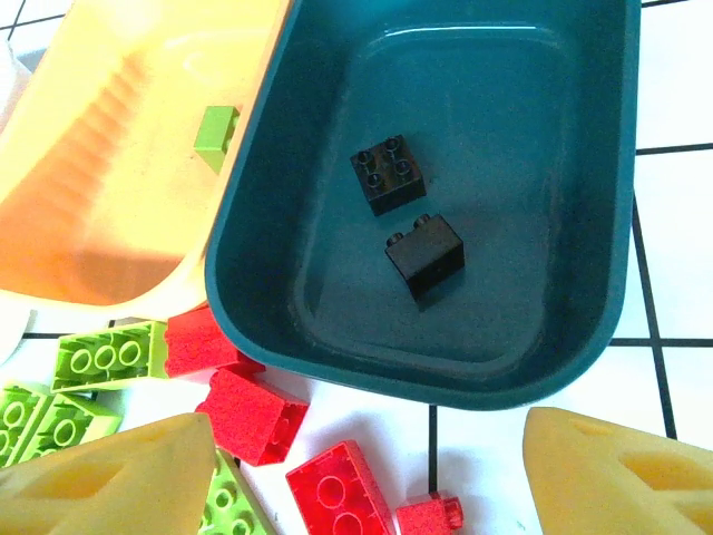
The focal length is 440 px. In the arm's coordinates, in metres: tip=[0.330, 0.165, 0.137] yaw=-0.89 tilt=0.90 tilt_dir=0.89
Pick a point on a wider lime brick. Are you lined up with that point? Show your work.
Wider lime brick: at (234, 512)
Where the gripper would land if lowered straight down: (431, 448)
Gap right in the image ≈ -0.094 m
Gap up in the image ≈ -0.027 m
Image right, in the arm's axes = (cos(yaw), sin(yaw)) = (cos(-0.89), sin(-0.89)) = (0.629, -0.777)
Image up, in the arm's axes = (-sin(yaw), cos(yaw)) = (0.777, 0.629)
Move = gap right × image right + gap up × image up = -0.094 × (0.629, -0.777) + (-0.027) × (0.777, 0.629) = (-0.080, 0.056) m
Target = tip + move = (0.330, 0.165) + (-0.080, 0.056) = (0.250, 0.221) m
Distance to move = √((-0.080)² + 0.056²) = 0.098 m
Lined up (within 0.02 m)? 0.098 ≥ 0.02, so no
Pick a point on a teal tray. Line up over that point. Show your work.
Teal tray: at (508, 95)
Where the gripper would land if lowered straight down: (431, 448)
Gap right in the image ≈ 0.060 m
Gap up in the image ≈ 0.189 m
Image right, in the arm's axes = (cos(yaw), sin(yaw)) = (cos(-0.89), sin(-0.89)) = (0.629, -0.777)
Image up, in the arm's axes = (-sin(yaw), cos(yaw)) = (0.777, 0.629)
Move = gap right × image right + gap up × image up = 0.060 × (0.629, -0.777) + 0.189 × (0.777, 0.629) = (0.185, 0.072) m
Target = tip + move = (0.330, 0.165) + (0.185, 0.072) = (0.515, 0.237) m
Distance to move = √(0.185² + 0.072²) = 0.199 m
Lined up before the move (within 0.02 m)? 0.199 ≥ 0.02, so no
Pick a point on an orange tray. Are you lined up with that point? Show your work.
Orange tray: at (109, 200)
Where the gripper would land if lowered straight down: (431, 448)
Gap right in the image ≈ -0.209 m
Gap up in the image ≈ 0.164 m
Image right, in the arm's axes = (cos(yaw), sin(yaw)) = (cos(-0.89), sin(-0.89)) = (0.629, -0.777)
Image up, in the arm's axes = (-sin(yaw), cos(yaw)) = (0.777, 0.629)
Move = gap right × image right + gap up × image up = -0.209 × (0.629, -0.777) + 0.164 × (0.777, 0.629) = (-0.004, 0.266) m
Target = tip + move = (0.330, 0.165) + (-0.004, 0.266) = (0.326, 0.431) m
Distance to move = √((-0.004)² + 0.266²) = 0.266 m
Lined up (within 0.02 m)? 0.266 ≥ 0.02, so no
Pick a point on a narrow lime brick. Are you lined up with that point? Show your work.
Narrow lime brick: at (107, 359)
Where the gripper would land if lowered straight down: (431, 448)
Gap right in the image ≈ -0.177 m
Gap up in the image ≈ 0.050 m
Image right, in the arm's axes = (cos(yaw), sin(yaw)) = (cos(-0.89), sin(-0.89)) = (0.629, -0.777)
Image up, in the arm's axes = (-sin(yaw), cos(yaw)) = (0.777, 0.629)
Move = gap right × image right + gap up × image up = -0.177 × (0.629, -0.777) + 0.050 × (0.777, 0.629) = (-0.072, 0.169) m
Target = tip + move = (0.330, 0.165) + (-0.072, 0.169) = (0.258, 0.334) m
Distance to move = √((-0.072)² + 0.169²) = 0.184 m
Lined up (within 0.02 m)? 0.184 ≥ 0.02, so no
